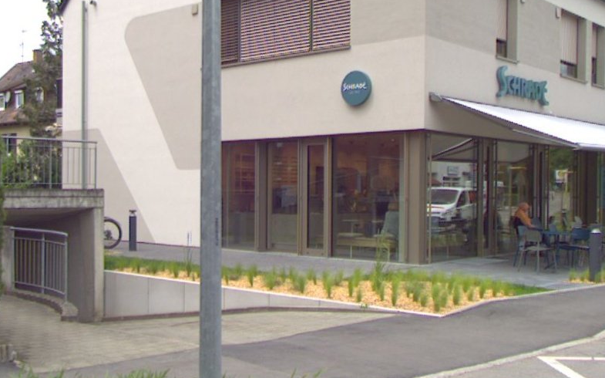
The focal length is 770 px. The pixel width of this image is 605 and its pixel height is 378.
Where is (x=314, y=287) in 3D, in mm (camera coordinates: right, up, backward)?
(149, -1519, -12407)

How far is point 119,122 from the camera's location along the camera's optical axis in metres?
21.6

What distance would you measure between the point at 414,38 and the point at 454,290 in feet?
20.3

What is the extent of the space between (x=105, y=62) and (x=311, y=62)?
765cm

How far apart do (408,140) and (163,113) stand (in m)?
7.44

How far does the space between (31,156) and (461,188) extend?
16856 mm

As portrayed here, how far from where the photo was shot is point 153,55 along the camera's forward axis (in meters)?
20.7

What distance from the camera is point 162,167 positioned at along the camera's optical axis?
20497 millimetres

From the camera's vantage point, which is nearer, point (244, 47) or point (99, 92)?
point (244, 47)

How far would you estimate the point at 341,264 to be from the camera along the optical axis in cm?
1553

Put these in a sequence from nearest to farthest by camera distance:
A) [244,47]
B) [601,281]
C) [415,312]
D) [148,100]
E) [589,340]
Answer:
[589,340]
[415,312]
[601,281]
[244,47]
[148,100]

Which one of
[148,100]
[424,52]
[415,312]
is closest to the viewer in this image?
[415,312]

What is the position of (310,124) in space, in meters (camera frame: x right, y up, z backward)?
(0.13, 1.39, -17.42)

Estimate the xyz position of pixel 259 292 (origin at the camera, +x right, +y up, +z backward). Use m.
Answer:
(-0.71, -1.60, -12.27)

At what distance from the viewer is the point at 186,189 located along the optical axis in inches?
784

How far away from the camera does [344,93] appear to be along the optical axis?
55.2 ft

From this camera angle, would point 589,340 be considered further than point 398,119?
No

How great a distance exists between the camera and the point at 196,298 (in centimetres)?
1319

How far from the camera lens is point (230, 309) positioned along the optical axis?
12.5 metres

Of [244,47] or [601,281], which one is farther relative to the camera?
[244,47]

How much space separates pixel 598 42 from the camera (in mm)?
23942

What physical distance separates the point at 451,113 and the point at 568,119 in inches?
131

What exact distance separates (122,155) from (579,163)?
42.6 ft
